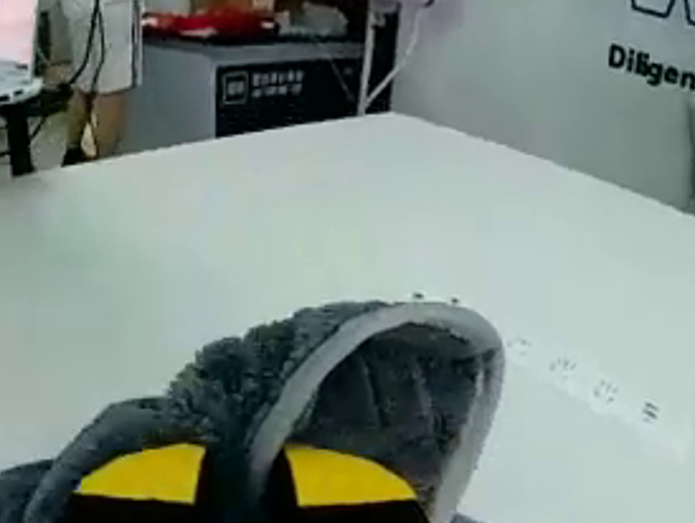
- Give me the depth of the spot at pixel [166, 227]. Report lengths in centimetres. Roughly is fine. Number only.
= 53
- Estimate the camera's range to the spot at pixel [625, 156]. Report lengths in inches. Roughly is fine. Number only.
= 89
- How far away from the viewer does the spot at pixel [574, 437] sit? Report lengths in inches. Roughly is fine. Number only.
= 13
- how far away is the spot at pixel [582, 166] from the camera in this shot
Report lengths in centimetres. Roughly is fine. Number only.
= 238
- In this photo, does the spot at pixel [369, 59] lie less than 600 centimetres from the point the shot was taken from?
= yes
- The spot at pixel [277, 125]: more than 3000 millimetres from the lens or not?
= no
